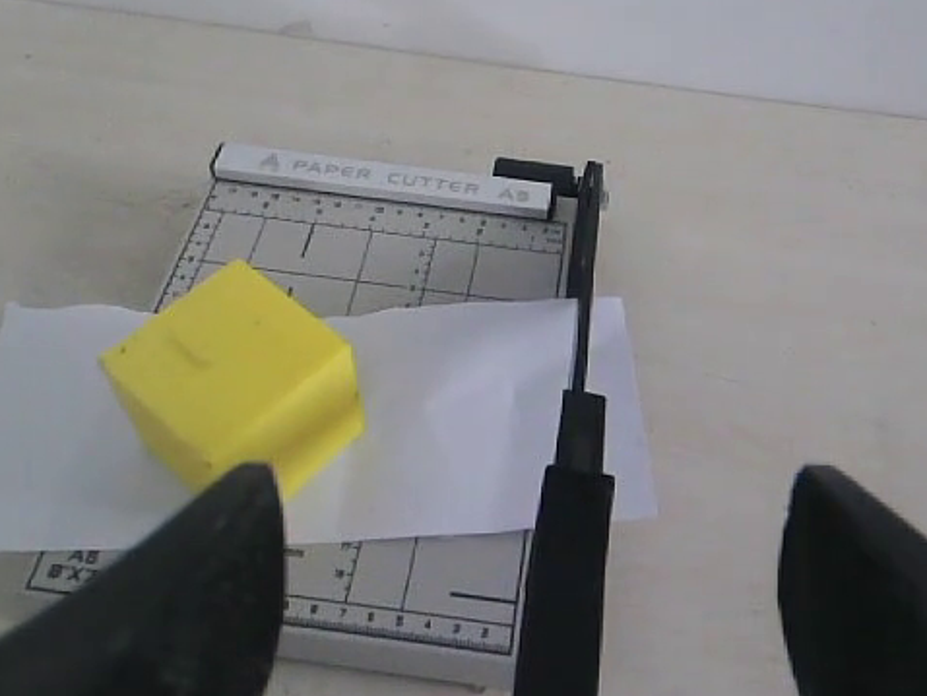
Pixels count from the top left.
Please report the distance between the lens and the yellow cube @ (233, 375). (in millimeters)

327 mm

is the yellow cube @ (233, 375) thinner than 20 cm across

Yes

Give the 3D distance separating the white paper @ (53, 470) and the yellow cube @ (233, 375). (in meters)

0.097 m

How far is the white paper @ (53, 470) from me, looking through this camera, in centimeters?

36.6 cm

